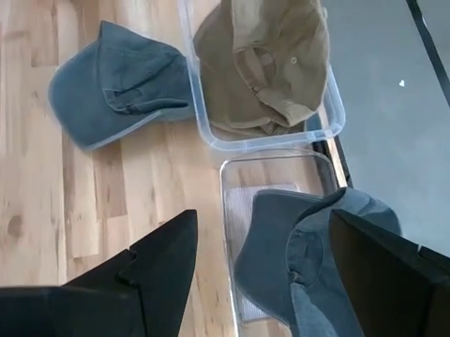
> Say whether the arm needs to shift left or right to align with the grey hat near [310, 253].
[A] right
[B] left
A
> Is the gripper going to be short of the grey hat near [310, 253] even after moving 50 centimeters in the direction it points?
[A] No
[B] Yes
A
